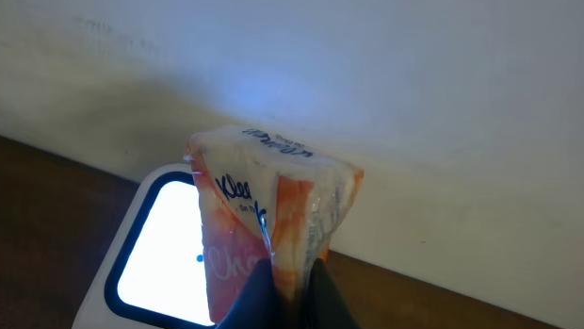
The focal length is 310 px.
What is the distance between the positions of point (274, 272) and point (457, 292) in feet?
0.913

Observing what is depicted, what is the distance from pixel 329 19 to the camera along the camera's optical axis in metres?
0.152

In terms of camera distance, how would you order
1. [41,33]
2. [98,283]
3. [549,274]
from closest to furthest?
[98,283] → [41,33] → [549,274]

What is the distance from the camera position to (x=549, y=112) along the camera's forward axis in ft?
0.519

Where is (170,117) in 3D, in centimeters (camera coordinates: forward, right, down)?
(22.3, -9.0, -3.5)

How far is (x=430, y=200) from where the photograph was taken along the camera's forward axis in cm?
21.9

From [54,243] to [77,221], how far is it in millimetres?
23

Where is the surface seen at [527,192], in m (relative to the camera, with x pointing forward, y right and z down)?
(0.196, 0.150, 0.018)

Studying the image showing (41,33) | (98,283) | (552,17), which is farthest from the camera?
(41,33)

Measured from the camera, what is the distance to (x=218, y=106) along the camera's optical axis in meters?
0.206

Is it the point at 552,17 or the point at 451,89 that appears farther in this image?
the point at 451,89

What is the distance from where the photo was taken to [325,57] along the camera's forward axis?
16.5cm

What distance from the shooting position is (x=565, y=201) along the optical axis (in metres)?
0.194

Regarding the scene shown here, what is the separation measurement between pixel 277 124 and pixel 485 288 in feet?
0.796

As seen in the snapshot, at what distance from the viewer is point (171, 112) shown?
219 mm

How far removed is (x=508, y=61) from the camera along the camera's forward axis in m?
0.147

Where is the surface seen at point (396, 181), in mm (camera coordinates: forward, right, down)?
(214, 73, 12)

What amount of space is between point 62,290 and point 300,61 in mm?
228

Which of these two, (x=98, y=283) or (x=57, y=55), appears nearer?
(x=98, y=283)

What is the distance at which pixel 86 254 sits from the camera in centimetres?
23.3

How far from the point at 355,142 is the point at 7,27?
0.246 m

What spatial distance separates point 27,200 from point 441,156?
321 mm
